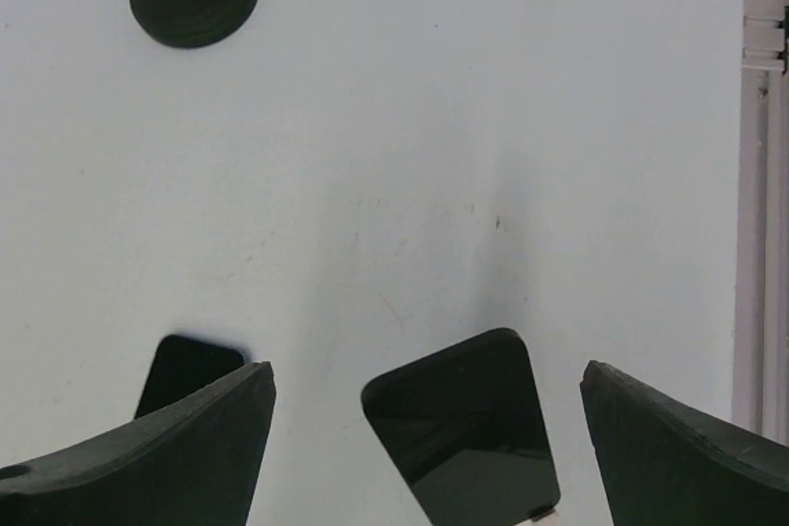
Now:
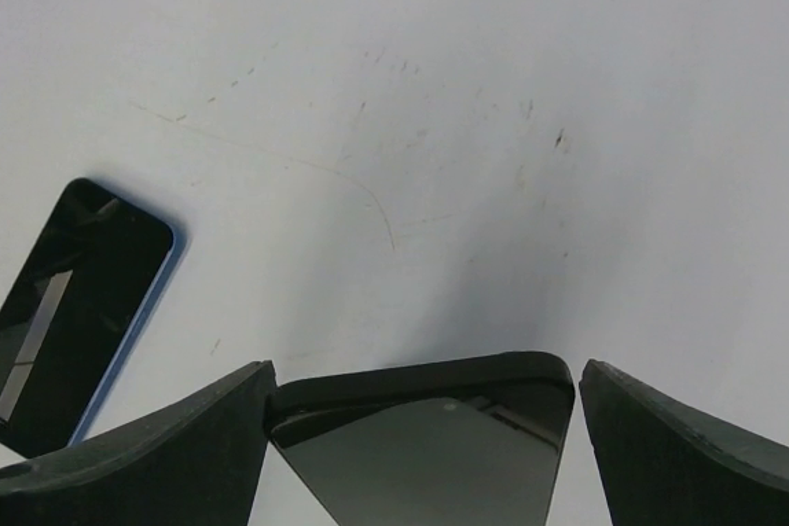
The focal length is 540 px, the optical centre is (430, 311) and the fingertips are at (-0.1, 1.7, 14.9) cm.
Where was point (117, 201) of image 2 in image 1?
[198, 344]
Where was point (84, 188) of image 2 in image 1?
[173, 341]
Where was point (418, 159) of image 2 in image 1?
[404, 261]
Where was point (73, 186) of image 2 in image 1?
[165, 341]
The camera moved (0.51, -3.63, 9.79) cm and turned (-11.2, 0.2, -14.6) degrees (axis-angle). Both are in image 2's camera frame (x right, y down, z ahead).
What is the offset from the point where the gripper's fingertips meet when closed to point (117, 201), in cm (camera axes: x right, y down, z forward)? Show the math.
Same point in image 1: (198, 344)
Lens distortion: small
Without the rotation = (198, 344) rotated by (11.2, -0.2, 14.6) degrees = (204, 178)
Shift in x = 204 - 117 = 87 px
Pixels from centre = 204 - 430 = -226 px
Depth = (focal length * move right - pixels from centre * move ahead) / shift = (540 * 0.51 - (-226) * 9.79) / 87 = (275.4 - (-2212.54)) / 87 = 2487.94 / 87 = 28.6 cm
Right of the camera ≈ -16.9 cm
Down from the camera ≈ -5.9 cm
Offset = (right, down, depth) - fingertips = (-16.9, -5.9, 28.6) - (-0.1, 1.7, 14.9) = (-16.8, -7.6, 13.7) cm
Between the fingers? no
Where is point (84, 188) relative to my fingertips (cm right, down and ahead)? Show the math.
Same point in image 1: (173, 341)
Lens distortion: small
Without the rotation = (173, 341) rotated by (11.2, -0.2, 14.6) degrees = (180, 168)
Shift in x = 180 - 84 = 96 px
Pixels from centre = 180 - 430 = -250 px
Depth = (focal length * move right - pixels from centre * move ahead) / shift = (540 * 0.51 - (-250) * 9.79) / 96 = (275.4 - (-2447.5)) / 96 = 2722.9 / 96 = 28.4 cm
Right of the camera ≈ -18.5 cm
Down from the camera ≈ -6.5 cm
Offset = (right, down, depth) - fingertips = (-18.5, -6.5, 28.4) - (-0.1, 1.7, 14.9) = (-18.4, -8.2, 13.5) cm
Between the fingers? no
